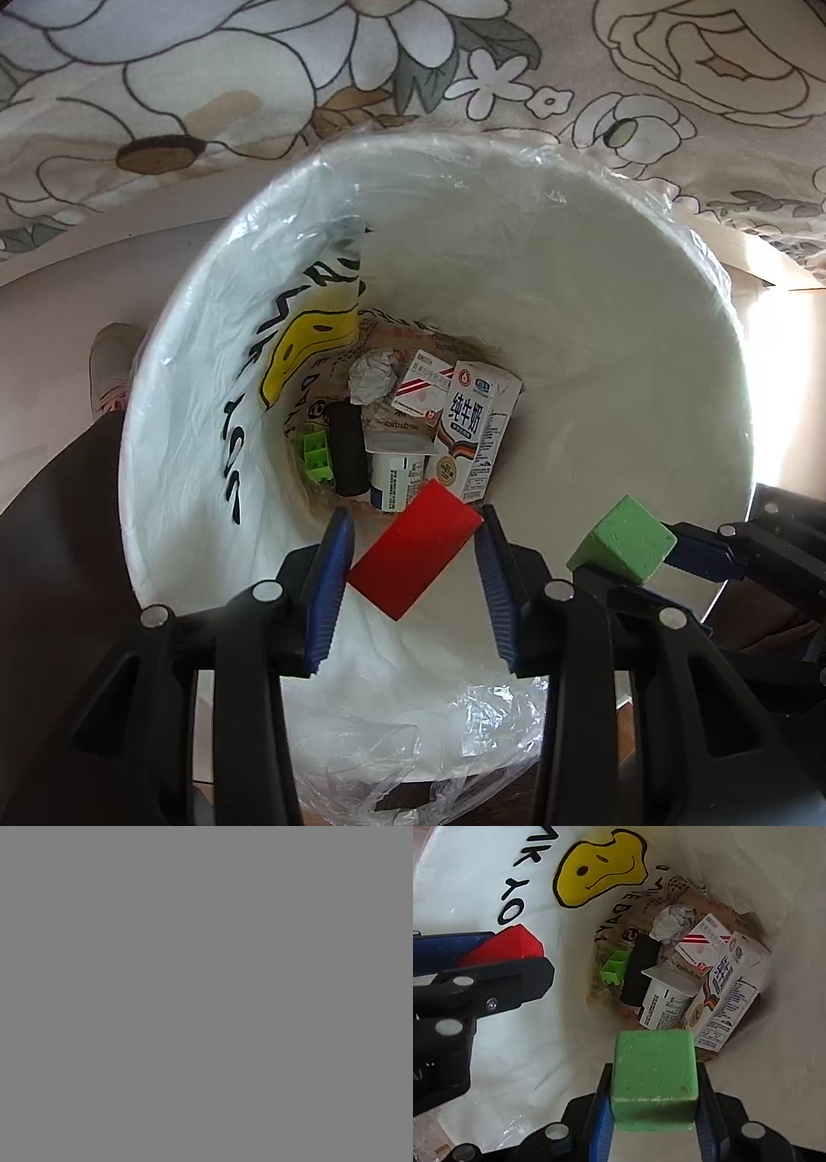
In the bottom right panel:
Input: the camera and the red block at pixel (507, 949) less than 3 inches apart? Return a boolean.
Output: false
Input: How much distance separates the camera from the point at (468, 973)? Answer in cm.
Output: around 9.6 centimeters
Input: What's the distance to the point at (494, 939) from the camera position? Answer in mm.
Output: around 132 millimeters
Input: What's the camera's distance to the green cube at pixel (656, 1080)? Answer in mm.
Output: around 96 millimeters
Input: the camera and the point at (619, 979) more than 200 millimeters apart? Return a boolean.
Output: true
